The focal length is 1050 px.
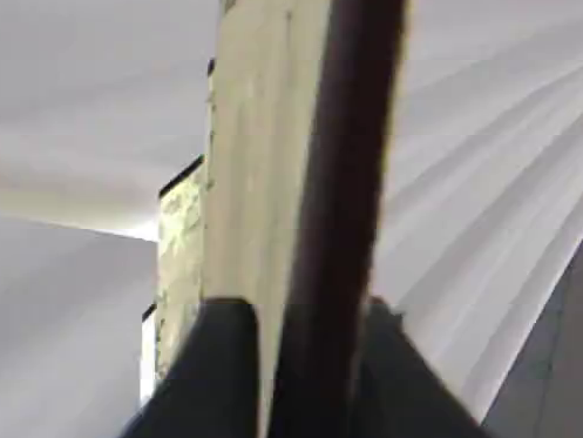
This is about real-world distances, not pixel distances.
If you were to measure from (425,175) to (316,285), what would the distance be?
113.8 cm

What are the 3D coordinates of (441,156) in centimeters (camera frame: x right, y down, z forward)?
(17.3, -7.2, 121.7)

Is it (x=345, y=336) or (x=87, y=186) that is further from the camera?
(x=87, y=186)

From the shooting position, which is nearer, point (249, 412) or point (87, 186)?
point (249, 412)

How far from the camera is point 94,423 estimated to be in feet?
4.313

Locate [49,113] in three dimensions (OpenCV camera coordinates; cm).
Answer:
(-24.8, -10.8, 107.6)

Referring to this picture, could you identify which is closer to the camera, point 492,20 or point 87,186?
point 87,186

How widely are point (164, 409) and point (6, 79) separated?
1005mm

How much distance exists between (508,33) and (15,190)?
93.8 centimetres

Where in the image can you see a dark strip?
[354, 53]

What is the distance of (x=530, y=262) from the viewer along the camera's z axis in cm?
132.1

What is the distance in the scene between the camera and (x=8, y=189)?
31.8 cm

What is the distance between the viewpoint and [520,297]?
4.391 ft

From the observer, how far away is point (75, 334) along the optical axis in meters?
1.265

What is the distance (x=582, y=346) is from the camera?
3.216 metres

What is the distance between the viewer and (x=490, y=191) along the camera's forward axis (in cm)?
126.1

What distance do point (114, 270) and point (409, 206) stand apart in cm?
35.5

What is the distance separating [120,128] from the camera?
110.9cm
